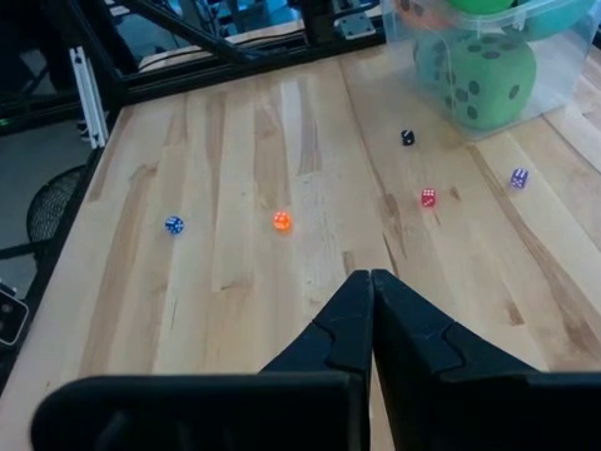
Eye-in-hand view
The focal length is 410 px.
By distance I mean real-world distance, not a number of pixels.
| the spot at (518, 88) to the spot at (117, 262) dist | 47.7 cm. |
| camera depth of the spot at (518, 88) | 41.9 cm. |
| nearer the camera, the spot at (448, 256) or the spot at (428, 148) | The spot at (448, 256). |
